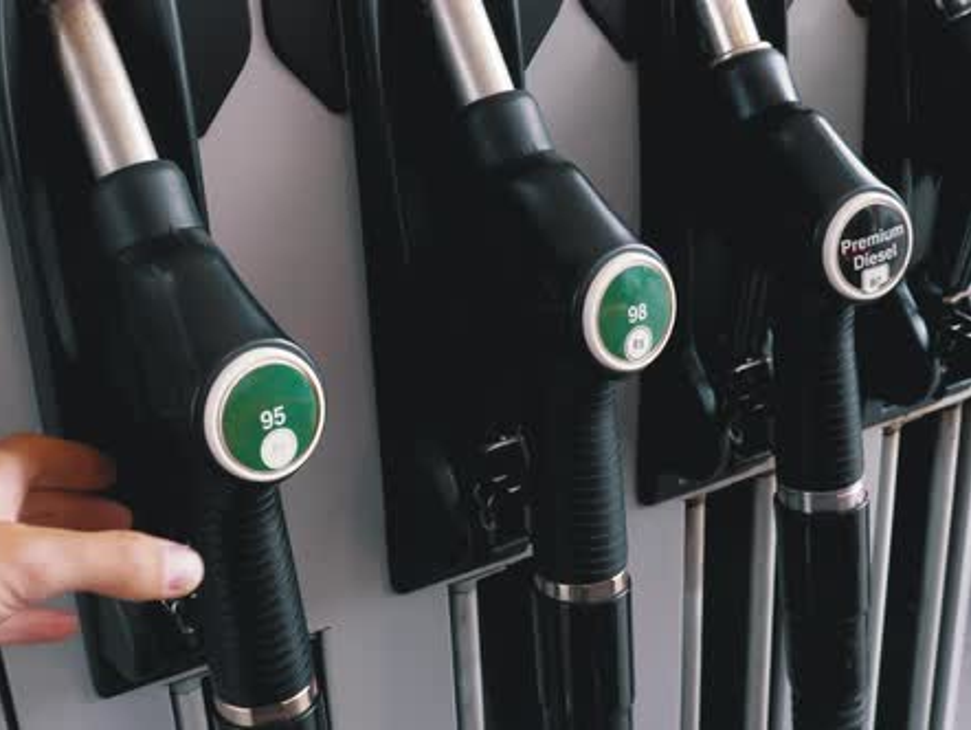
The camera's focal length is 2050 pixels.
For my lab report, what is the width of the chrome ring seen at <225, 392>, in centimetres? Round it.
about 6 centimetres
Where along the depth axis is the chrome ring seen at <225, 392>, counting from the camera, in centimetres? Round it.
about 90 centimetres
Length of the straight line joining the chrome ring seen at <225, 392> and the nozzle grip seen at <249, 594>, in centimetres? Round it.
about 12 centimetres
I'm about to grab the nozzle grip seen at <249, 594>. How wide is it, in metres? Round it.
about 0.05 metres
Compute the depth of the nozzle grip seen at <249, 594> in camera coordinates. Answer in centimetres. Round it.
about 97 centimetres
